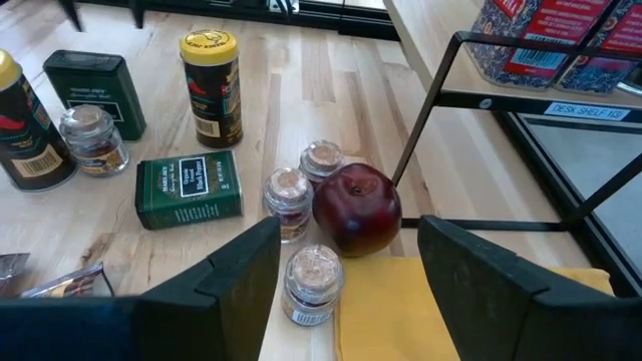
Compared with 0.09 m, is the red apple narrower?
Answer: yes
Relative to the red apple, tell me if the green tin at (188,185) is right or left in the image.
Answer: left
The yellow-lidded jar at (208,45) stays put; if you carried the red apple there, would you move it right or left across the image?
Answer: left
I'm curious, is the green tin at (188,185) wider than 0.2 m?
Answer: no
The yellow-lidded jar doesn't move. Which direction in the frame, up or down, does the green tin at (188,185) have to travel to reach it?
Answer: up
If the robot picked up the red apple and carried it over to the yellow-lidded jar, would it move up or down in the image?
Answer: up
